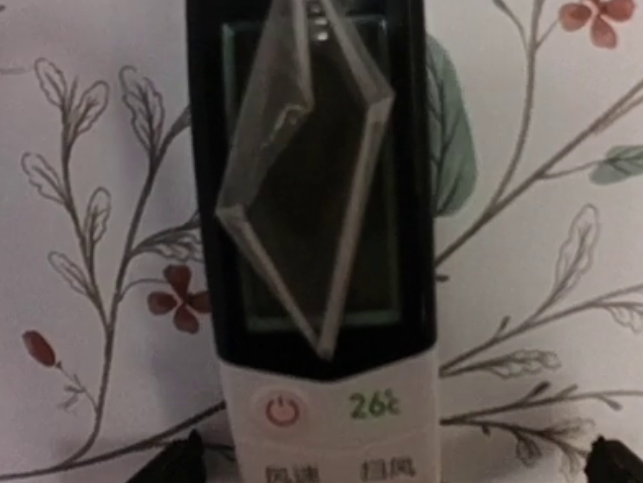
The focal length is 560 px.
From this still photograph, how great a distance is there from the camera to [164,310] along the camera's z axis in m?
0.10

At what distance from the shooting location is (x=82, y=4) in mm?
84

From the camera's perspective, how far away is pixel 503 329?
95 mm

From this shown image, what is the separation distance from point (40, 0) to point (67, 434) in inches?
3.27

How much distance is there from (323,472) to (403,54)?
0.184 ft

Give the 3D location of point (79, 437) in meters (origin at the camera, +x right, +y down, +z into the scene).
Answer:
(-0.050, 0.041, 0.104)

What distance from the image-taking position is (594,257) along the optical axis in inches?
3.58

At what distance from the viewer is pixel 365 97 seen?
61 millimetres

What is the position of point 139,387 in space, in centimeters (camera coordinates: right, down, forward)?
(-3.5, 2.8, 10.0)

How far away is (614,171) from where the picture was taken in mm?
87

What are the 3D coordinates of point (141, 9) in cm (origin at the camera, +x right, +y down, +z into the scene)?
(-3.1, -3.7, 8.4)

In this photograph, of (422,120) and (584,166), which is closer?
(422,120)

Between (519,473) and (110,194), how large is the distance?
9.4 cm

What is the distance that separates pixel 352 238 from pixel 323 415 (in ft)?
0.08

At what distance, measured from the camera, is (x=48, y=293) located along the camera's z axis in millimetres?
96

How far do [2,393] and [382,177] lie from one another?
3.66 inches

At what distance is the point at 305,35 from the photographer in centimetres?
6.0

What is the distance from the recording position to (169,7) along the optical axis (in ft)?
0.27

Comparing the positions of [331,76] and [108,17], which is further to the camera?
[108,17]

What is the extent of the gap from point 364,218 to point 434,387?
25 millimetres
